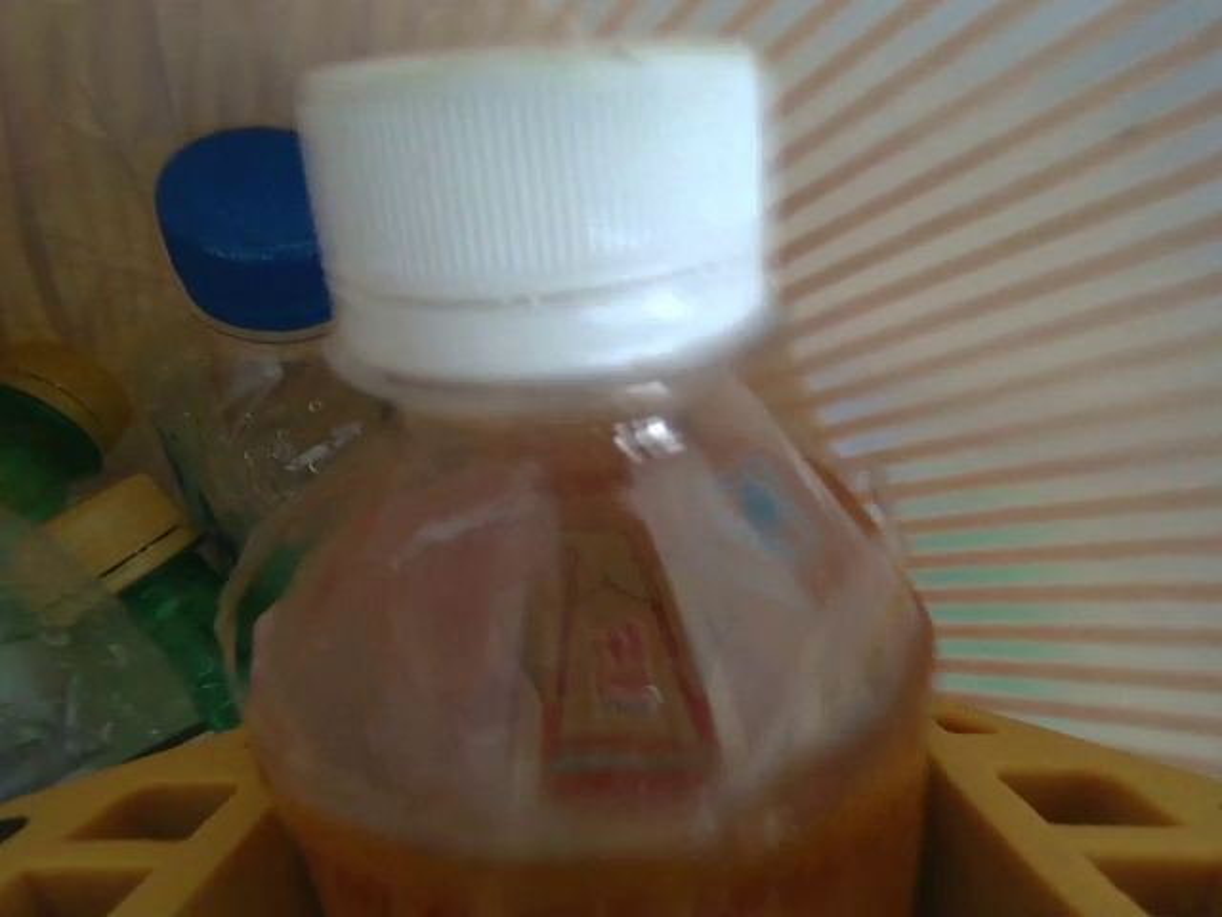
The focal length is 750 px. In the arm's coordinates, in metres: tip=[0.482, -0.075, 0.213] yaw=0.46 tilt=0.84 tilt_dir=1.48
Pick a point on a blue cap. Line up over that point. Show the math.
Blue cap: at (235, 218)
Spot straight below the gripper: (609, 725)
Offset right in the image ≈ -0.049 m
Offset up in the image ≈ 0.072 m
Image right, in the arm's axes = (cos(yaw), sin(yaw)) = (cos(0.46), sin(0.46)) = (0.896, 0.444)
Image up, in the arm's axes = (-sin(yaw), cos(yaw)) = (-0.444, 0.896)
Move = offset right × image right + offset up × image up = -0.049 × (0.896, 0.444) + 0.072 × (-0.444, 0.896) = (-0.076, 0.043) m
New position = tip + move = (0.482, -0.075) + (-0.076, 0.043) = (0.406, -0.032) m
Distance to move = √((-0.076)² + 0.043²) = 0.087 m
Lined up before moving (within 0.02 m)? 0.087 ≥ 0.02, so no
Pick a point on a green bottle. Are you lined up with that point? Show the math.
Green bottle: at (65, 409)
Spot straight below the gripper: (609, 725)
Offset right in the image ≈ -0.075 m
Offset up in the image ≈ 0.056 m
Image right, in the arm's axes = (cos(yaw), sin(yaw)) = (cos(0.46), sin(0.46)) = (0.896, 0.444)
Image up, in the arm's axes = (-sin(yaw), cos(yaw)) = (-0.444, 0.896)
Move = offset right × image right + offset up × image up = -0.075 × (0.896, 0.444) + 0.056 × (-0.444, 0.896) = (-0.092, 0.017) m
New position = tip + move = (0.482, -0.075) + (-0.092, 0.017) = (0.390, -0.058) m
Distance to move = √((-0.092)² + 0.017²) = 0.094 m
Lined up (within 0.02 m)? 0.094 ≥ 0.02, so no
